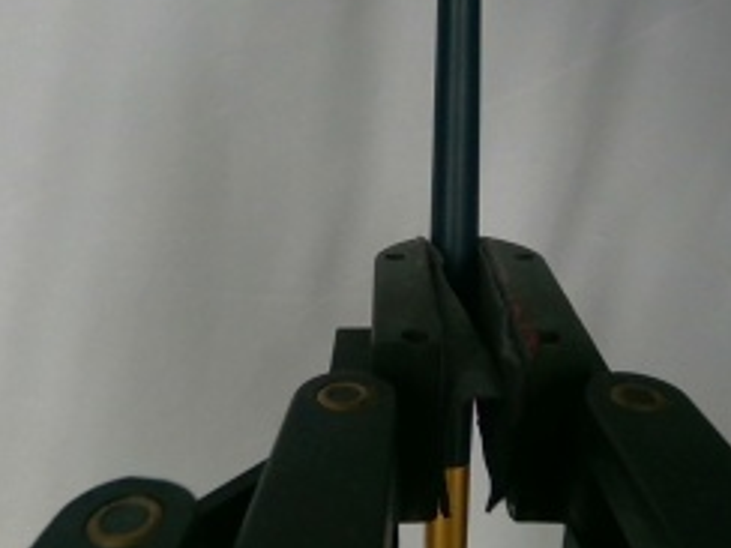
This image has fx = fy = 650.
What depth does the camera see the spot at pixel (x=498, y=262) at? Tell me briefly.
Answer:
Roughly 9.7 centimeters.
In this image, which is closer: the spot at pixel (x=693, y=238) or the spot at pixel (x=516, y=465)? Tell me briefly.
Answer:
The spot at pixel (x=516, y=465), I think.
How far is the spot at pixel (x=498, y=262) located from the spot at pixel (x=516, y=465)? Tell me briefly.
Answer:
I get 3.1 centimeters.
Estimate, in the real 3D scene, the distance from the spot at pixel (x=693, y=238) to the spot at pixel (x=585, y=172). Tell me briefly.
Answer:
About 3.1 centimeters.
what is distance of the spot at pixel (x=100, y=507) to the camera
Tell me briefly.
Answer:
6.0 centimeters or so.
What depth does the camera see the spot at pixel (x=702, y=357) at? Tell me briefly.
Answer:
I'd say 16.3 centimeters.
